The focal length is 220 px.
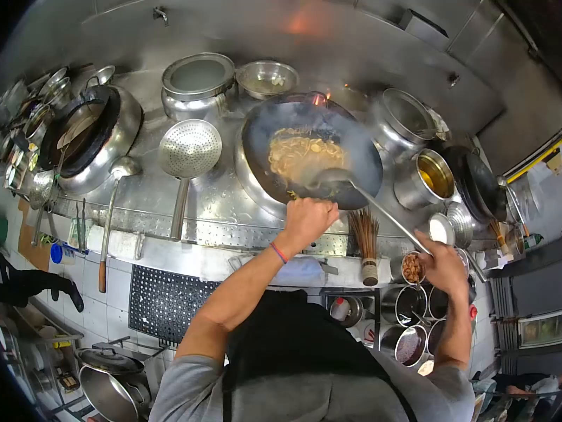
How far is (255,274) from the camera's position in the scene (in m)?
0.389

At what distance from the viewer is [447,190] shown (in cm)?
70.4

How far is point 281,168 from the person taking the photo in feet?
2.089

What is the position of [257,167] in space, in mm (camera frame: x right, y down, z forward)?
(-64, -119, 582)

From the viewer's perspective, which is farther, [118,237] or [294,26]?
[294,26]

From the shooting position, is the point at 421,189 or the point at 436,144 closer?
the point at 421,189

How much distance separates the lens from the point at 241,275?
38.3cm

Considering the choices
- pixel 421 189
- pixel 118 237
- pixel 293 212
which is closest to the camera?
pixel 293 212

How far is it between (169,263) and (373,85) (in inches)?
51.54

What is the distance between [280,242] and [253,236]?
29.9 centimetres

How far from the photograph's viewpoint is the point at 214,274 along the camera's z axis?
1.940 ft

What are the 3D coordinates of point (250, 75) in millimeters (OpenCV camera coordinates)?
(-157, -651, 891)

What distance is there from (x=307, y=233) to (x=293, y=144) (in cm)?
35.9

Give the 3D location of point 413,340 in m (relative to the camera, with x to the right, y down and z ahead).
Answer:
(0.448, 0.460, 0.549)

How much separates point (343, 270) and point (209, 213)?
0.475 m

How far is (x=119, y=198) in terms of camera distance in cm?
66.1

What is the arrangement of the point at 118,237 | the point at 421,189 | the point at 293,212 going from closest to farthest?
the point at 293,212
the point at 118,237
the point at 421,189

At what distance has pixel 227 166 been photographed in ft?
2.520

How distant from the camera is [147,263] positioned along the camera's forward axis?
1.895 ft

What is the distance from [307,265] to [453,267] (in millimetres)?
396

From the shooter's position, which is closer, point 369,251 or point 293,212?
point 293,212

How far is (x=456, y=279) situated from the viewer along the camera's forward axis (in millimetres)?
276

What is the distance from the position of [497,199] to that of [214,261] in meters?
1.483
